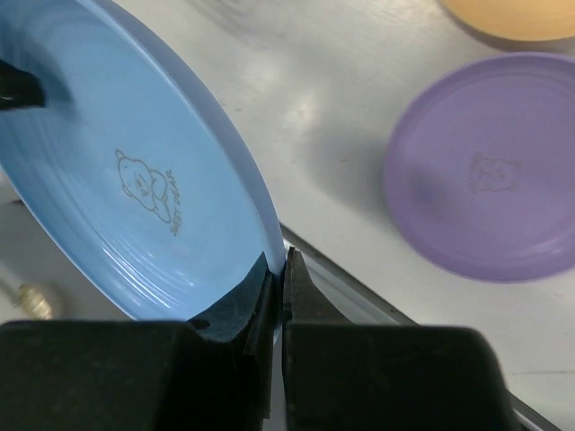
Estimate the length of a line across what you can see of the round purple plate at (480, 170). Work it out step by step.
True size ~ 19.5 cm
Edge pixels: (479, 62), (479, 278)
Size in the image = 278 - 62 = 216 px
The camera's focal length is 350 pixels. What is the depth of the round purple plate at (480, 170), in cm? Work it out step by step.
Depth = focal length * true size / size in the image = 350 * 19.5 / 216 = 31.6 cm
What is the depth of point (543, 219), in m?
0.317
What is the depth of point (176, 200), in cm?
16.9
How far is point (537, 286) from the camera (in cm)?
33.8
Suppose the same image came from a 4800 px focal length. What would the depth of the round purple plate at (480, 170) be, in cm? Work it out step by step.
Depth = focal length * true size / size in the image = 4800 * 19.5 / 216 = 433.3 cm
